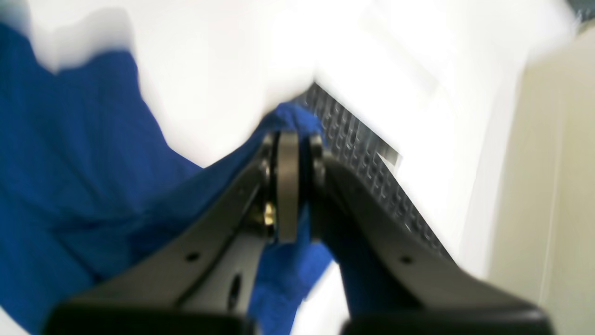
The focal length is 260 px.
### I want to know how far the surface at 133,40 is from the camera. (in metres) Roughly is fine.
0.33 metres

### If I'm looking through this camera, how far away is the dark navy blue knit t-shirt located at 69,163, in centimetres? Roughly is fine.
27 centimetres

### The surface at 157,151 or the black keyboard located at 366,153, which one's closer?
the surface at 157,151

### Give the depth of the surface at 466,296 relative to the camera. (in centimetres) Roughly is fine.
5 centimetres

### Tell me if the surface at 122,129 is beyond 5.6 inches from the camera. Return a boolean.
true

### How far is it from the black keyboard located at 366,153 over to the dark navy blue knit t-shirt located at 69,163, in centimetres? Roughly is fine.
38 centimetres

